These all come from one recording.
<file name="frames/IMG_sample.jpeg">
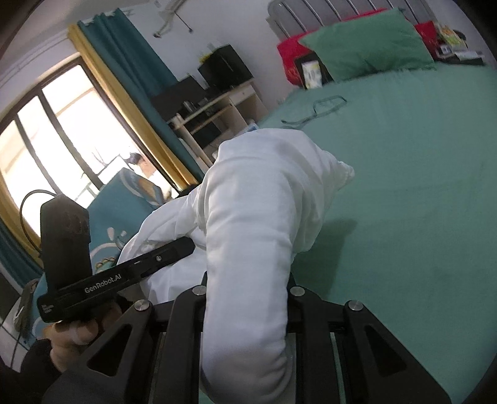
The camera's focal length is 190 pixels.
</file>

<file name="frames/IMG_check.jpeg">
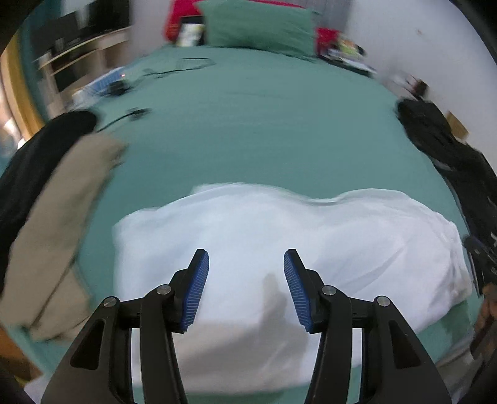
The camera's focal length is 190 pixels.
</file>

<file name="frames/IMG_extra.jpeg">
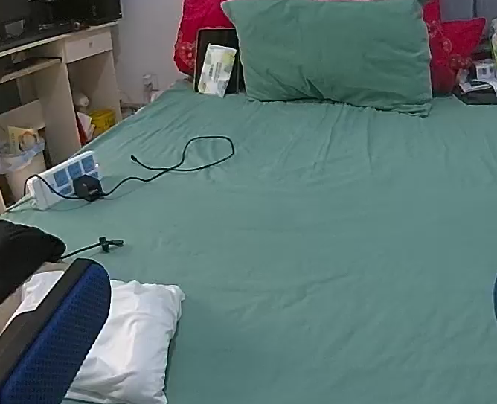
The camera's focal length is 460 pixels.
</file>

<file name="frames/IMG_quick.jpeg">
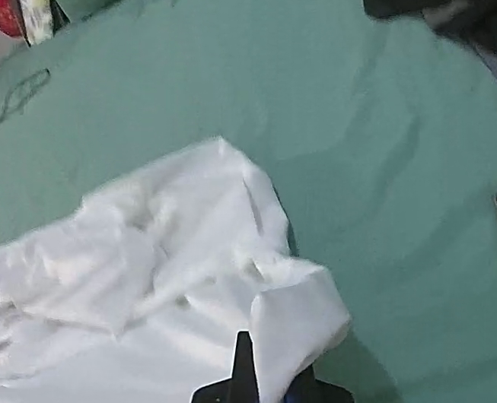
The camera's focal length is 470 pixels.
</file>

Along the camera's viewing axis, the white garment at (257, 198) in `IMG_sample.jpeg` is 91 millimeters out.
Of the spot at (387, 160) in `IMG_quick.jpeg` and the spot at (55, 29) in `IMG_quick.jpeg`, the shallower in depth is the spot at (387, 160) in `IMG_quick.jpeg`.
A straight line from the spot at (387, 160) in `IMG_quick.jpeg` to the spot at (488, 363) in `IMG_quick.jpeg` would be 172 millimeters long.
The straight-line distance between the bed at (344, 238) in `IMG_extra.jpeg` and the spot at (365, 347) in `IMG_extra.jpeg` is 248 millimeters.
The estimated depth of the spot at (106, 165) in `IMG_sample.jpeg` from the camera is 2262 millimeters.
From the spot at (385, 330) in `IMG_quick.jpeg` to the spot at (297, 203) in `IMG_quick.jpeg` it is 129 millimeters.
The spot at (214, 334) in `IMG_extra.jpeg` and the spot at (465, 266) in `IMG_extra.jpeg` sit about 387 millimeters from each other.
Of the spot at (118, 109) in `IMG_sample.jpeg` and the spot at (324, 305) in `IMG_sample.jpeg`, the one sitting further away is the spot at (118, 109) in `IMG_sample.jpeg`.
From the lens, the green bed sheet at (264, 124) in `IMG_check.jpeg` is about 337 millimeters away.
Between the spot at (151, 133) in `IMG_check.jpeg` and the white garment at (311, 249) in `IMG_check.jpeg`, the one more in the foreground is the white garment at (311, 249) in `IMG_check.jpeg`.
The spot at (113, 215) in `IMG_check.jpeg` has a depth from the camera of 203 millimeters.
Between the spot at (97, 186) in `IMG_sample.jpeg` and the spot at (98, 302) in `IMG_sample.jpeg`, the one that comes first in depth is the spot at (98, 302) in `IMG_sample.jpeg`.
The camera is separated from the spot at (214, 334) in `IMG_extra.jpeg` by 601 millimeters.
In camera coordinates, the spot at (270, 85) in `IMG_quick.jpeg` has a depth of 492 millimeters.
